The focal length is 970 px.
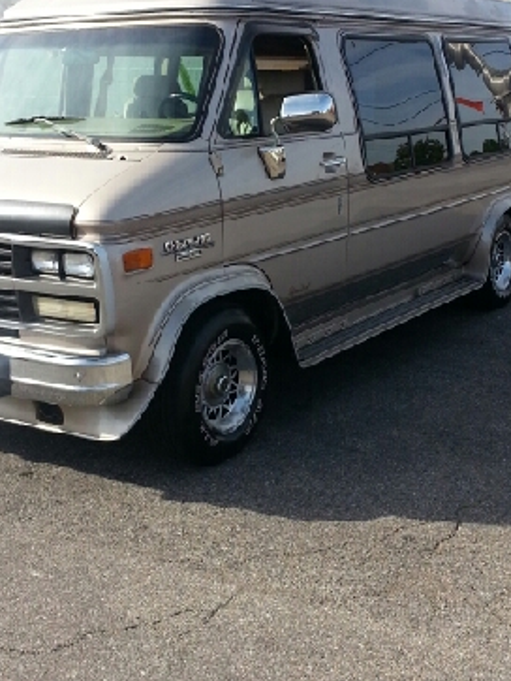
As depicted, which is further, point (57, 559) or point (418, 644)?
point (57, 559)

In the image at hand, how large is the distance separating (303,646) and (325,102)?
281cm

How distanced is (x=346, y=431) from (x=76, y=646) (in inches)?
89.4

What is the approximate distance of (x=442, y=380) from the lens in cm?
622

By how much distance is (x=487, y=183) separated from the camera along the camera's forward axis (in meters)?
7.39

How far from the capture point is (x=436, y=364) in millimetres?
6588

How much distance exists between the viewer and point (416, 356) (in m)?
6.76

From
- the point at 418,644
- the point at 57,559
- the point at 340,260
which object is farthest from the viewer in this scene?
the point at 340,260

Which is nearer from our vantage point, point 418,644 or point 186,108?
point 418,644

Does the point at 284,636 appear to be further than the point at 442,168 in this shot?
No

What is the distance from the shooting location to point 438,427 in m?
5.40

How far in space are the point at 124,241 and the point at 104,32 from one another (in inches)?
61.2

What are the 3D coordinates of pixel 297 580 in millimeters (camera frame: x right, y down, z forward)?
(166, 934, 3844)

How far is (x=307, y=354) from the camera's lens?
539 cm

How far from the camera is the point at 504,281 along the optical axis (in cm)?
804

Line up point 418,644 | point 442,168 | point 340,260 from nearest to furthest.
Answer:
point 418,644, point 340,260, point 442,168

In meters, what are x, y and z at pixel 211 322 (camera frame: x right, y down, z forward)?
(-0.21, -0.09, 4.67)

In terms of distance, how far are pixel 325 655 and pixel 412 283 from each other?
3680 millimetres

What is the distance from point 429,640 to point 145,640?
3.26ft

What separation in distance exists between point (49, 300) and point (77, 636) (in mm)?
1446

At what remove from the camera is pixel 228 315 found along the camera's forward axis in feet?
15.6

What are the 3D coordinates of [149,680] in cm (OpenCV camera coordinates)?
(-35, 111, 325)

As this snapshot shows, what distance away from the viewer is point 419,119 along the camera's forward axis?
640 centimetres
